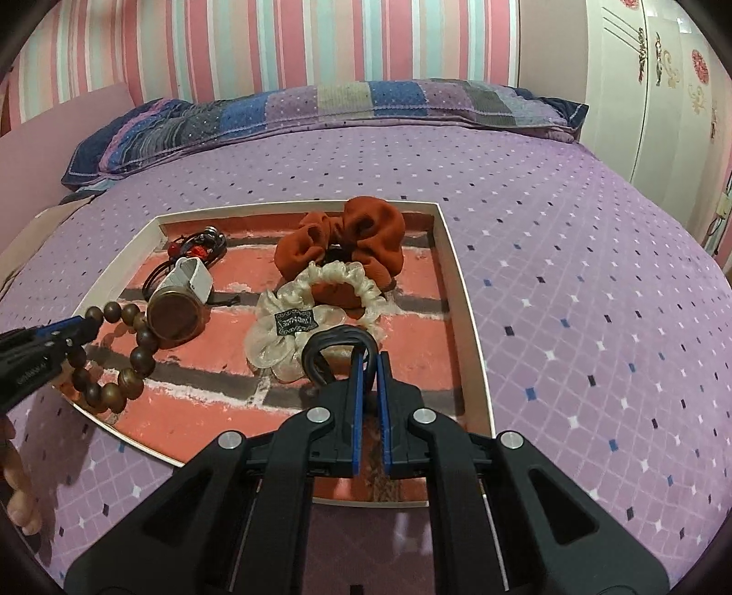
Point to the cream scrunchie, then give the depth in cm.
<316, 298>, 18 centimeters

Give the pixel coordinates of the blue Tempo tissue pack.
I don't see the blue Tempo tissue pack anywhere in the frame.

Point to the white-strapped watch, then give the depth in cm.
<181, 301>, 17 centimeters

Which of pixel <408, 484> and the white-rimmed tray at <462, 293> is at the greater distance from the camera? Answer in a sentence.
I think the white-rimmed tray at <462, 293>.

ok so pixel <174, 135> and the rust-orange scrunchie, which one is further away from the camera in this shot
Answer in a sentence.
Pixel <174, 135> is further.

